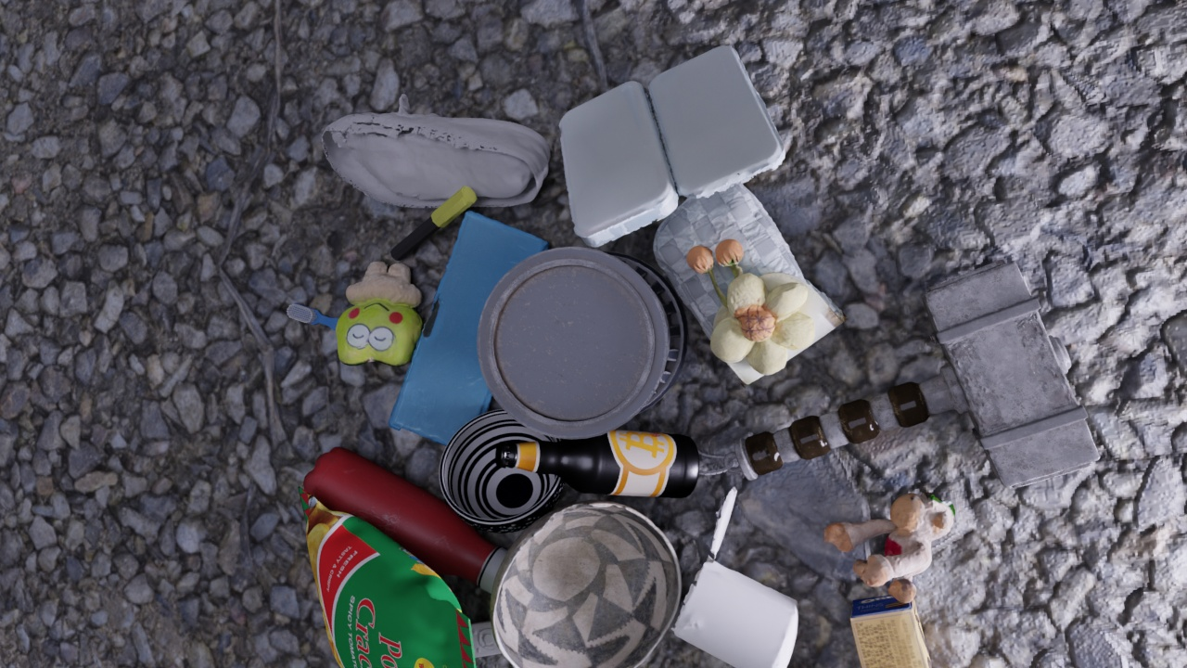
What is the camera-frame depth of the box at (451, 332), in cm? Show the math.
Opposite edges: (507, 225), (429, 440)
True size across the view ≈ 23.2 cm
Size in pixels = √((507 − 429)² + (440 − 225)²) = 229 px
Focal length ≈ 850 px
Distance from the camera = focal length × true size ÷ size in pixels = 850 × 23.2 ÷ 229 = 86.1 cm
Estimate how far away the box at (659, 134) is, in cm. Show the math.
Opposite edges: (566, 189), (763, 101)
True size across the view ≈ 19.2 cm
Size in pixels = √((763 − 566)² + (189 − 101)²) = 216 px
Distance from the camera = focal length × true size ÷ size in pixels = 850 × 19.2 ÷ 216 = 75.6 cm
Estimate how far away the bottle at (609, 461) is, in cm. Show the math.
Opposite edges: (495, 459), (700, 466)
True size across the view ≈ 18.5 cm
Size in pixels = √((700 − 495)² + (466 − 459)²) = 205 px
Distance from the camera = focal length × true size ÷ size in pixels = 850 × 18.5 ÷ 205 = 76.7 cm
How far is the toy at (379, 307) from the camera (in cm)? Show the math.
Opposite edges: (378, 261), (379, 363)
True size across the view ≈ 10.5 cm
Size in pixels = √((379 − 378)² + (363 − 261)²) = 102 px
Distance from the camera = focal length × true size ÷ size in pixels = 850 × 10.5 ÷ 102 = 87.5 cm
